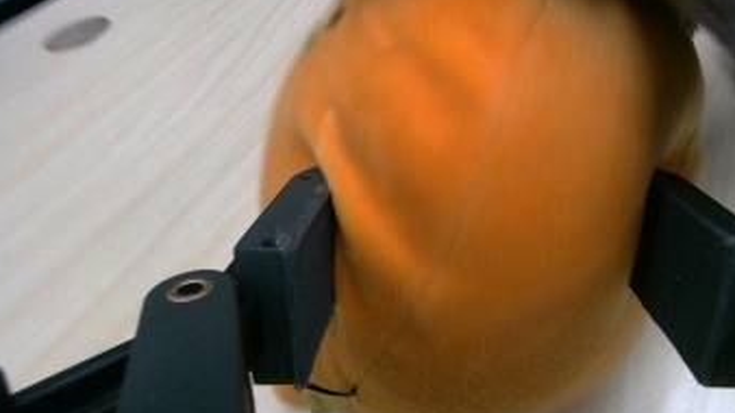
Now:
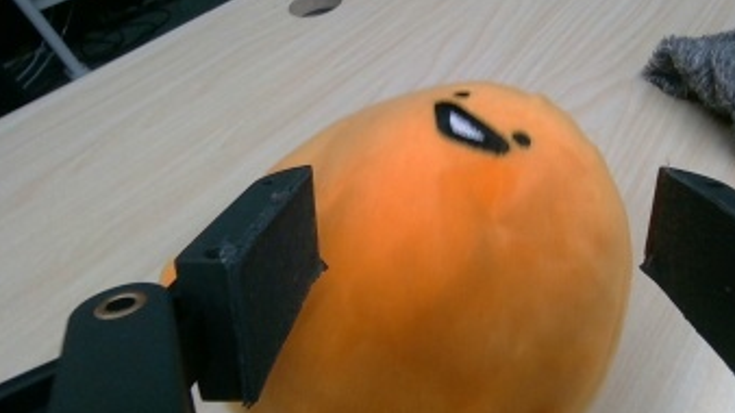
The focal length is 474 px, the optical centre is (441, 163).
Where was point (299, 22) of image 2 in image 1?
[52, 59]
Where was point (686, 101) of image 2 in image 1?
hidden
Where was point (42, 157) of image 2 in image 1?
out of view
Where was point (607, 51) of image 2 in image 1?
hidden
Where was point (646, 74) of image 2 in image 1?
hidden
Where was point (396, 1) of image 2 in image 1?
[170, 17]
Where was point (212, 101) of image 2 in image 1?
out of view
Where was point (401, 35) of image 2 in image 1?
[169, 55]
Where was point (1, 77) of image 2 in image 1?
out of view
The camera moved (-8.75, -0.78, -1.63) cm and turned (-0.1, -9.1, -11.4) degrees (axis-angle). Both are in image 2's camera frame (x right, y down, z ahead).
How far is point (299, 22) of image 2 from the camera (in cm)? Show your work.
Match in image 1: (52, 59)
Lens distortion: small
With the camera's turn undone = (52, 59) rotated by (0.1, 9.1, 11.4) degrees = (188, 8)
Parallax in x = 188 - 299 = -111 px
Pixels from centre = 188 - 441 = -253 px
Depth = (focal length * move right - pixels from centre * move ahead) / parallax = (474 * (-8.75) - (-253) * (-1.63)) / (-111) = (-4147.5 - 412.39) / (-111) = -4559.89 / (-111) = 41.1 cm
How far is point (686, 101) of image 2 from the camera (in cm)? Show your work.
Match in image 1: hidden, so can't triangulate
Estimated depth ≈ 28.7 cm
